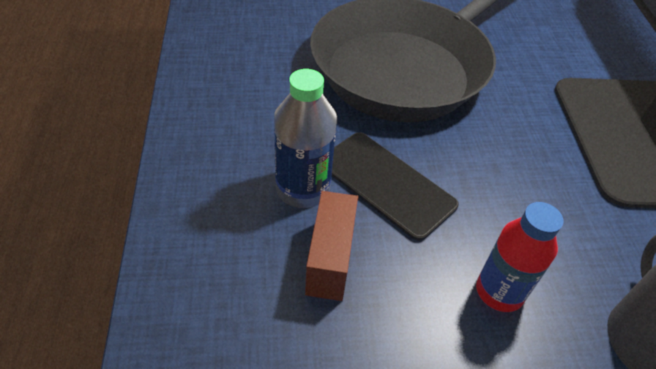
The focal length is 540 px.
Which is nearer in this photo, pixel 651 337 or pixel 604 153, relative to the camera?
pixel 651 337

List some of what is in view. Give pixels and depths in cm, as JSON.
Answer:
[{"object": "block", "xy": [331, 246], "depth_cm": 48.1}, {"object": "pan", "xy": [403, 56], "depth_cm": 75.1}, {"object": "bottle", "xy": [304, 141], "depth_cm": 49.7}]

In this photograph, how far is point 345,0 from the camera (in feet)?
2.777

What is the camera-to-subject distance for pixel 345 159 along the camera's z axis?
2.000 ft

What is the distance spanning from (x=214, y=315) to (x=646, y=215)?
472mm

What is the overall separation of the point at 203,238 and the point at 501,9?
608mm

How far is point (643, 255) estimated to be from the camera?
1.685ft

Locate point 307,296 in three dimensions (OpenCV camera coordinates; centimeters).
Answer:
(-1.9, 10.5, 50.3)

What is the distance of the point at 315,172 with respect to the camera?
1.745 ft

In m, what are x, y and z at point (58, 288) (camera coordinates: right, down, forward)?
(-0.620, 0.241, 1.242)

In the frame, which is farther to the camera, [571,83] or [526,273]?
[571,83]

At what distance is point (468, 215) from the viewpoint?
1.896 feet

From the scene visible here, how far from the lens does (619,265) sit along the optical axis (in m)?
0.547

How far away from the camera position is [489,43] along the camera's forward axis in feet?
2.337

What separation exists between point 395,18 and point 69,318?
37.60 inches

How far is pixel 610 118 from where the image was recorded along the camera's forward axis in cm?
68.1

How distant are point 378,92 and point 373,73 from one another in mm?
39

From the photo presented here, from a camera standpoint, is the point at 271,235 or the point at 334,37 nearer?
the point at 271,235
